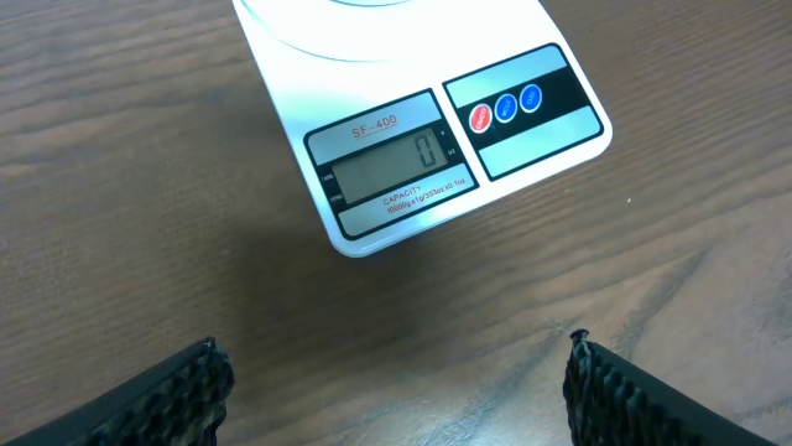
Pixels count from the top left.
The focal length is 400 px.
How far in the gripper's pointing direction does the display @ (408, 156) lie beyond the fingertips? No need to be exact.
Approximately 115mm.
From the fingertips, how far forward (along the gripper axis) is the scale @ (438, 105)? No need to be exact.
Approximately 132mm.
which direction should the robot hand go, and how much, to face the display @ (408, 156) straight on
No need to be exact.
6mm to the right / 17mm up.
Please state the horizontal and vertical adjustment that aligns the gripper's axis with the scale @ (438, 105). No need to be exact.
20mm to the right / 37mm up.
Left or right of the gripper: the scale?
Right.
